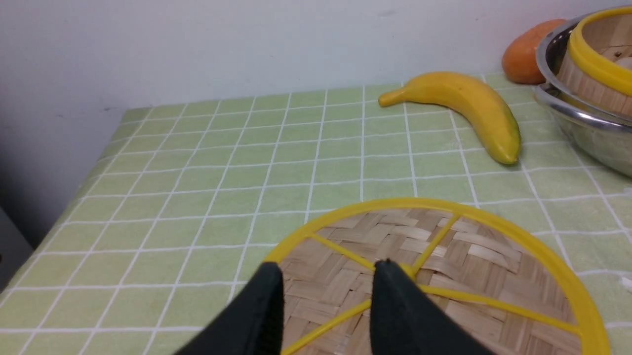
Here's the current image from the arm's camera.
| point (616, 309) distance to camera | 0.266 meters |
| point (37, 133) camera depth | 0.661 meters |
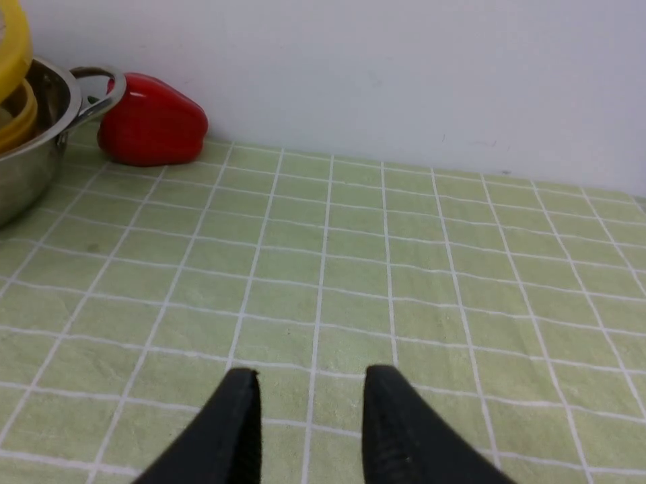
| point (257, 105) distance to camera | 0.579 meters |
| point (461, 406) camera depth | 0.336 meters |
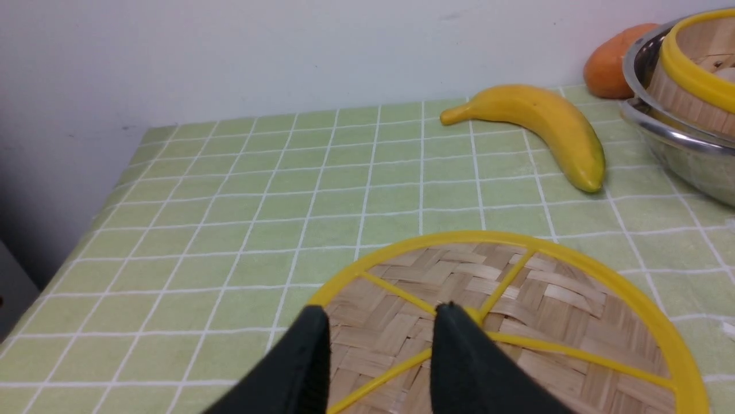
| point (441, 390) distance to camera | 0.105 meters |
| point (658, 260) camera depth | 0.327 meters |
